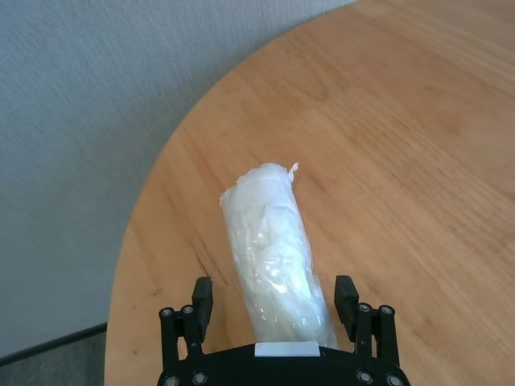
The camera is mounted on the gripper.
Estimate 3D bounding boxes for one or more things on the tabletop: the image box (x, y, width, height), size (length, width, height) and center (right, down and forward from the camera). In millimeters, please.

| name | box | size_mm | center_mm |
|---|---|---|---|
| white plastic-wrapped roll | [220, 163, 116, 184] | [107, 46, 46] | [10, 36, 187] |

